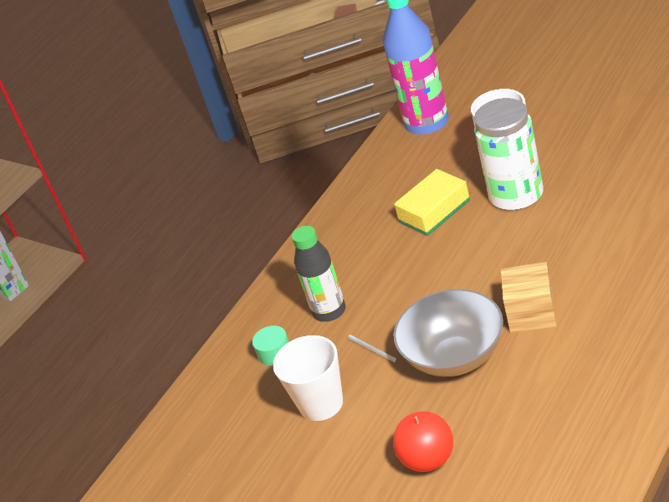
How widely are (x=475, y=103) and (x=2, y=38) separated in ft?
9.304

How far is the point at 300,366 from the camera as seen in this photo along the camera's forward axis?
162.5 centimetres

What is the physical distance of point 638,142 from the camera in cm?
185.8

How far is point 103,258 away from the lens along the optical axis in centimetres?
333.6

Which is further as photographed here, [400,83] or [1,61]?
[1,61]

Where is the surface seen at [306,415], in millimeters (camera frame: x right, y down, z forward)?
(-34, 197, 1608)

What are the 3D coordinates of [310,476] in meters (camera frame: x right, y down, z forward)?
(-0.028, 0.260, 1.548)

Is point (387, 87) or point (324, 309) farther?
point (387, 87)

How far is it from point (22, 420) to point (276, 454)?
1518 mm

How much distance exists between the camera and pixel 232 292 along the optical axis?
311.9 cm

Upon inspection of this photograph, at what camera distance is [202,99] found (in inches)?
148.62

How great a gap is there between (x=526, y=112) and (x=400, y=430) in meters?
0.485

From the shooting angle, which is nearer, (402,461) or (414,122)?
(402,461)

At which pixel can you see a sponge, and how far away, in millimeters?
(431, 202), 1812 millimeters

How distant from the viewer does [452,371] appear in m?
1.565

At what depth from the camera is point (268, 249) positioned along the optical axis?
126.15 inches

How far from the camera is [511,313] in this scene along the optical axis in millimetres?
1621

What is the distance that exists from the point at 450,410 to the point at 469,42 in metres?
0.781
